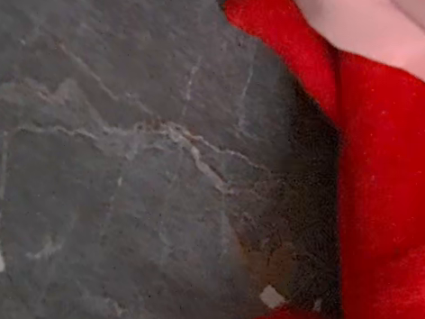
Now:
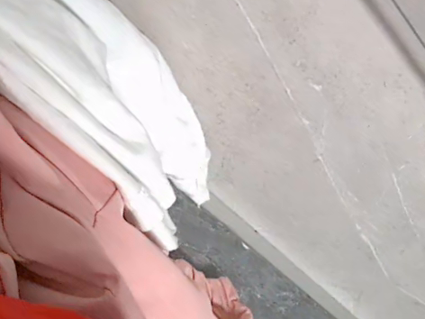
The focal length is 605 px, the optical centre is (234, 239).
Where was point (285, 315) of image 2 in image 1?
out of view
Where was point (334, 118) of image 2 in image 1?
out of view
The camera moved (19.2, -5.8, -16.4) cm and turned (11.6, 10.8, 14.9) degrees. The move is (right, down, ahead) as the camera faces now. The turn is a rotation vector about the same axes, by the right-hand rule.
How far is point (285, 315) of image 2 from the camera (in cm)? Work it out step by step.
Same point in image 1: out of view, so can't triangulate
Estimated depth ≈ 59.4 cm
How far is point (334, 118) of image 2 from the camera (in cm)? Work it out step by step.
Same point in image 1: out of view, so can't triangulate
Estimated depth ≈ 48.5 cm
